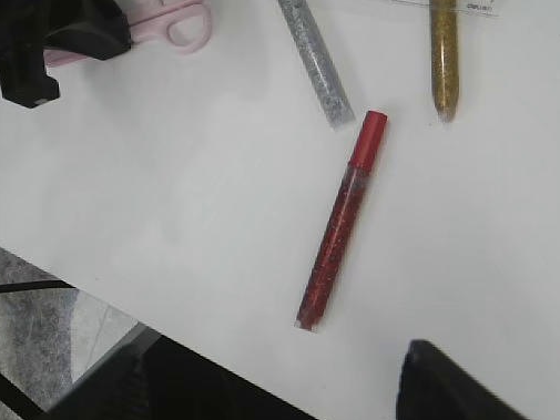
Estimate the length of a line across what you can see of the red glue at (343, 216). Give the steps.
Physical span ≈ 12.9 cm
Opposite edges: (306, 328), (379, 112)
Span in the image = sqrt((379 - 306)^2 + (328 - 112)^2) = 228 px
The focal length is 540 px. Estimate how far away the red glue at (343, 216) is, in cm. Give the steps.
Distance from the camera = focal length * physical span / span in the image = 540 * 12.9 / 228 = 30.6 cm
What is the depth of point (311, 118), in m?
0.325
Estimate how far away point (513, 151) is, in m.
0.292
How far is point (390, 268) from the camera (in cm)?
31.1
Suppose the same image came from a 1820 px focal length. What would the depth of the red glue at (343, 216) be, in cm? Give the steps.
Distance from the camera = focal length * physical span / span in the image = 1820 * 12.9 / 228 = 103.0 cm
